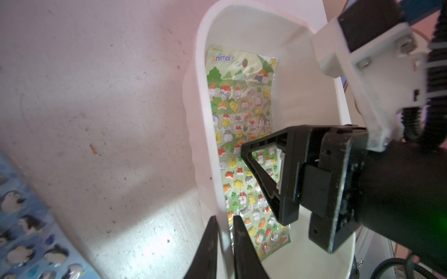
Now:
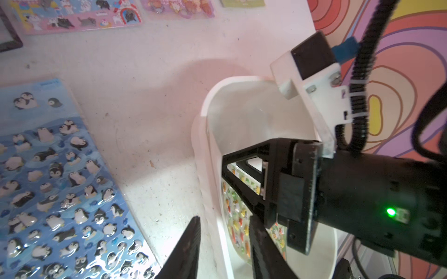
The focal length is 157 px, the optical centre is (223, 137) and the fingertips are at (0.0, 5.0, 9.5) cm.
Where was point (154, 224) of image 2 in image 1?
[103, 236]
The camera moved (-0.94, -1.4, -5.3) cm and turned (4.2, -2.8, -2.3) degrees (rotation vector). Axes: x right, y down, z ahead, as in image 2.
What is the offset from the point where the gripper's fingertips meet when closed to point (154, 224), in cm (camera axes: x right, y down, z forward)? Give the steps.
In image 1: (103, 236)
Lens distortion: small
Corrected for the turn = (103, 236) rotated by (-4.2, 2.8, 2.3) degrees = (105, 244)
Parallax in x = 105 − 154 = -49 px
Pixels from centre = 105 − 223 = -118 px
Depth = (focal length × move right − pixels from centre × move ahead) ÷ parallax = (157 × (-0.94) − (-118) × (-5.3)) ÷ (-49) = (-147.58 − 625.4) ÷ (-49) = -772.98 ÷ (-49) = 15.8 cm
Right of the camera ≈ -7.0 cm
Down from the camera ≈ 8.3 cm
Offset = (right, down, depth) − fingertips = (-7.0, 8.3, 15.8) − (0.0, 5.0, 9.5) = (-7.0, 3.3, 6.3) cm
Between the fingers? no
